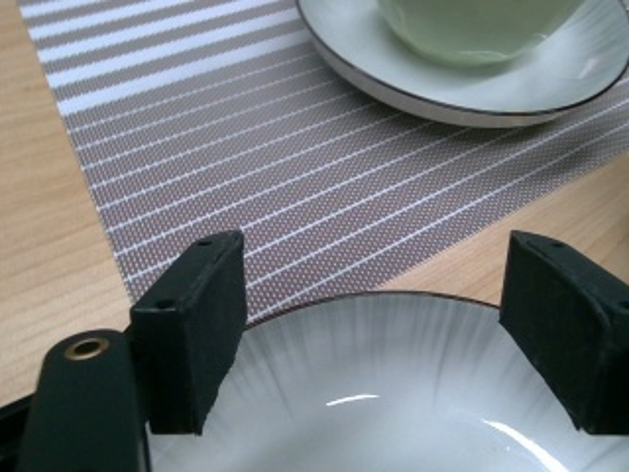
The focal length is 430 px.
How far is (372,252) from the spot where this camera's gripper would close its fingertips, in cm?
6.5

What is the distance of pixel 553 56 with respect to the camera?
23.6cm

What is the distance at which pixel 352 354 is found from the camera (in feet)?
0.428

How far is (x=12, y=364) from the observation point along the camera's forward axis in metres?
0.152

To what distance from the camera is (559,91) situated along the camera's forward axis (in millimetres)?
215

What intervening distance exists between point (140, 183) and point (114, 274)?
0.147 feet

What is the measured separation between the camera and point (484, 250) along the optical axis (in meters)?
0.179

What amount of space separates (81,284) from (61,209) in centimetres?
3.9

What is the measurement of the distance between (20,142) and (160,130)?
0.063 m

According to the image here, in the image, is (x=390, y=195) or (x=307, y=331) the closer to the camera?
(x=307, y=331)

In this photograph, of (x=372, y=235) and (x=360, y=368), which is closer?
(x=360, y=368)

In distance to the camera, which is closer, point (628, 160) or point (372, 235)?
point (372, 235)

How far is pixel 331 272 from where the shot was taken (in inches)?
6.79

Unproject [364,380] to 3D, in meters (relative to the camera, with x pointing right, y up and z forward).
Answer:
(0.016, -0.045, 0.133)

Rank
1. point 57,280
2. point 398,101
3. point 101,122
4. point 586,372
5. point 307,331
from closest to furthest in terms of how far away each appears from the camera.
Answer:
point 586,372 → point 307,331 → point 57,280 → point 398,101 → point 101,122

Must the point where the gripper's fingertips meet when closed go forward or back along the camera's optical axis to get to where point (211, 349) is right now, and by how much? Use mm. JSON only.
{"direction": "back", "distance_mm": 35}

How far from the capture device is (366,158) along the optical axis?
0.205 metres

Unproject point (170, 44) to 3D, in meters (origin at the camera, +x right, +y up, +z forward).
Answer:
(-0.082, 0.109, 0.246)

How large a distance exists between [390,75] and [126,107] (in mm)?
137

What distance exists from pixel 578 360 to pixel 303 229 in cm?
12.5

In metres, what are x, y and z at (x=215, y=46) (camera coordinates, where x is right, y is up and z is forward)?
(-0.057, 0.109, 0.247)

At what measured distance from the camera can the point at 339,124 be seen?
0.216 metres

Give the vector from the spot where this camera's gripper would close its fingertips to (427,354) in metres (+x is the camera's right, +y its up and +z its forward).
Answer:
(0.020, -0.029, 0.018)

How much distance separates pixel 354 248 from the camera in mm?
179

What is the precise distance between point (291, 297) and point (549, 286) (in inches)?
4.03

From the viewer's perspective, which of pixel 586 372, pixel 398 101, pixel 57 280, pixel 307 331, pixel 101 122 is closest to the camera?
pixel 586 372

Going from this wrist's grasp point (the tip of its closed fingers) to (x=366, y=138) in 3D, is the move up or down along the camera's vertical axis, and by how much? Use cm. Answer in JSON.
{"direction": "up", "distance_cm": 5.6}
